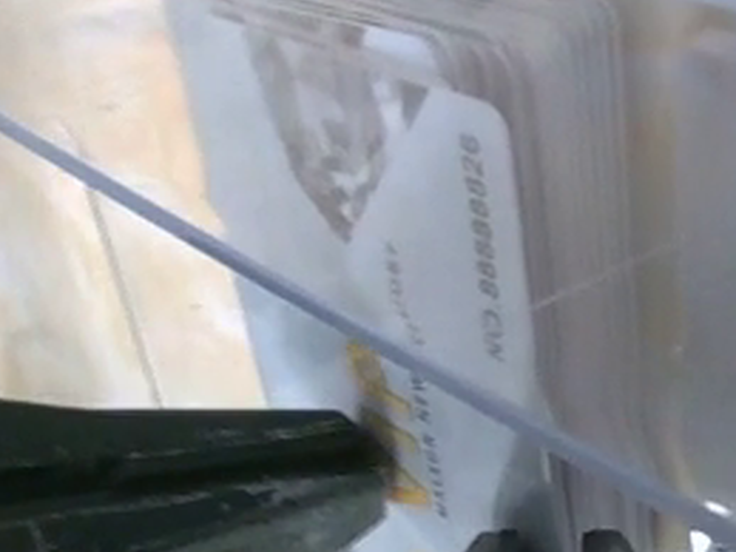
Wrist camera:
**Question:** Check whether point column 538, row 288 lies at a greater depth than point column 359, row 448.
**Answer:** No.

**Question:** Tell me how far into the scene point column 260, row 200 sits, measured from the camera.
**Answer:** 0.155m.

**Question:** Does the camera see point column 393, row 229 at a greater distance than point column 393, row 485?
**Answer:** No.

**Question:** Range to point column 544, row 78?
**Answer:** 0.124m.

**Question:** Work out how far point column 663, row 331 is from the camera's viewpoint.
**Answer:** 0.139m.

